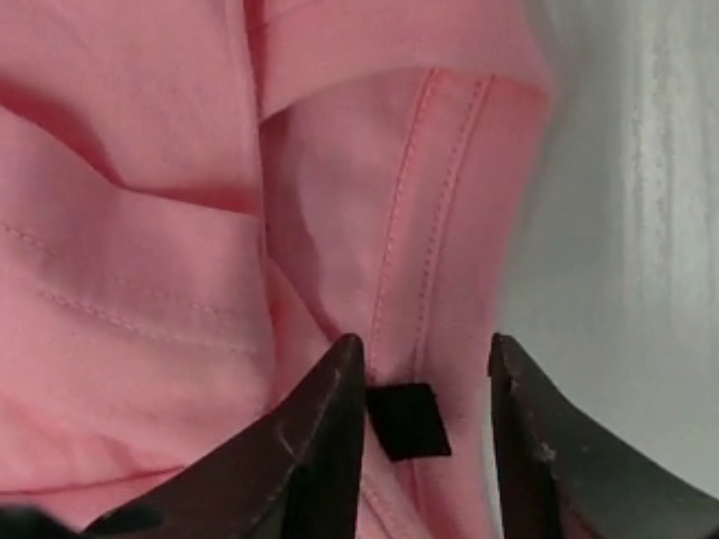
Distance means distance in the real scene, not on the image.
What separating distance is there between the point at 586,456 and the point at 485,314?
6.2 centimetres

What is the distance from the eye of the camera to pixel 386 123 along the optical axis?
0.15 m

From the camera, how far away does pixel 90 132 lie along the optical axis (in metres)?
0.16

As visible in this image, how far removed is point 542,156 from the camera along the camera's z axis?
0.484ft

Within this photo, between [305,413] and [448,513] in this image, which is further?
[448,513]

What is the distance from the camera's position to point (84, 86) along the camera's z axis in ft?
0.50

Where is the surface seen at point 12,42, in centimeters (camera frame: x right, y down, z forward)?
(-6.1, -4.0, 15.5)

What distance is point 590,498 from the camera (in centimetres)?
7.9

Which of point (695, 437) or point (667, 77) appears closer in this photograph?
point (667, 77)

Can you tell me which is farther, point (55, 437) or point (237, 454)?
point (55, 437)

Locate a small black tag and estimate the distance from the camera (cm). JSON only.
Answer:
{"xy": [411, 417], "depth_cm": 15.6}

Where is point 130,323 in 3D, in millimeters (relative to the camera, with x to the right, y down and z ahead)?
(-41, 9, 157)

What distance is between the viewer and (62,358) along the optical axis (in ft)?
0.52

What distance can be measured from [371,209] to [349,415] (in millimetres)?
46

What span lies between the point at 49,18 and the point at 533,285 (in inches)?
3.84

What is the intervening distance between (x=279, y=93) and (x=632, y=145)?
0.201 feet

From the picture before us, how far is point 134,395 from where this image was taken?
0.524 ft

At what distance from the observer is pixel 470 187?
0.477ft

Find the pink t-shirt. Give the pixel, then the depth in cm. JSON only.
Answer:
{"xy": [3, 150], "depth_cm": 15.7}
